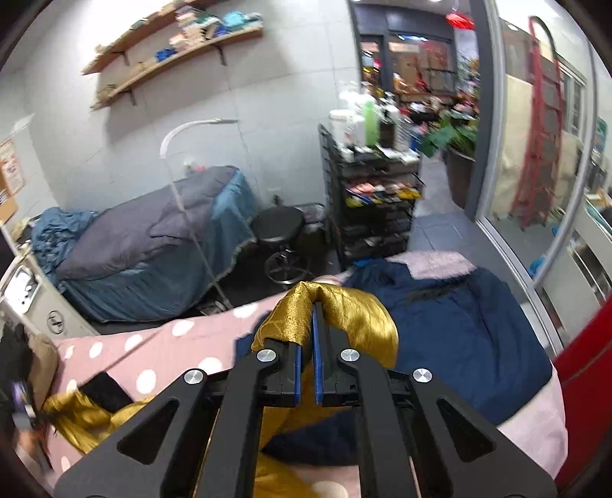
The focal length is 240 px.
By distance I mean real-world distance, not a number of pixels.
[INFO] Distance (pixel column 476, row 279, pixel column 290, row 447): 17 inches.
[INFO] camera-to-pixel column 357, row 193 distance: 37 inches.
[INFO] distance from camera to pixel column 476, row 279: 14 inches.
